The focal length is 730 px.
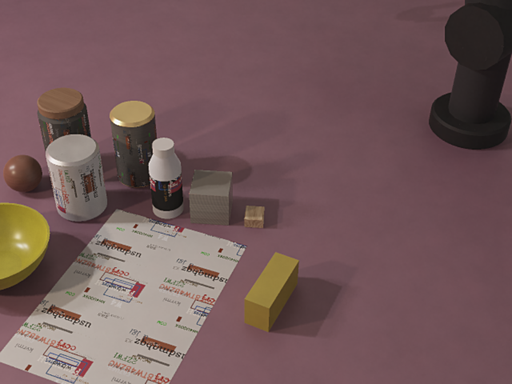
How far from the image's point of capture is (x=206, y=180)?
3.494 feet

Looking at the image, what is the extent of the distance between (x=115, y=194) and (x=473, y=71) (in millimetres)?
595

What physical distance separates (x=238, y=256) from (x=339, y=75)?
524mm

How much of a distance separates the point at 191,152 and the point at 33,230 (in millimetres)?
302

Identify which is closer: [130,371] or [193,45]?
[130,371]

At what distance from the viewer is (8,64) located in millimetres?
1416

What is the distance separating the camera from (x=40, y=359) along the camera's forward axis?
887 mm

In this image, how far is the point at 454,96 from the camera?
4.021 ft

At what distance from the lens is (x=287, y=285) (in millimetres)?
943

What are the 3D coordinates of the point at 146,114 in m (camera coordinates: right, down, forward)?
(-0.161, -0.113, 1.075)

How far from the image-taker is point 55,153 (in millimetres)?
1021

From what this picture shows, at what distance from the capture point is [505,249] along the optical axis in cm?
104.6

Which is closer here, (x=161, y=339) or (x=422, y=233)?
(x=161, y=339)

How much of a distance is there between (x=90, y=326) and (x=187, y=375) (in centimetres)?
14.8

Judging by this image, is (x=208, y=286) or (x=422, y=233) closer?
(x=208, y=286)

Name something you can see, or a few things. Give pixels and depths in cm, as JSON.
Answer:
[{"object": "ball", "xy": [22, 173], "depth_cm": 108.8}, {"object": "bottle", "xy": [166, 180], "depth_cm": 103.8}]

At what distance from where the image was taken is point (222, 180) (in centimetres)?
106.6

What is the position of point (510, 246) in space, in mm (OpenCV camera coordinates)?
(364, 78, 1050)
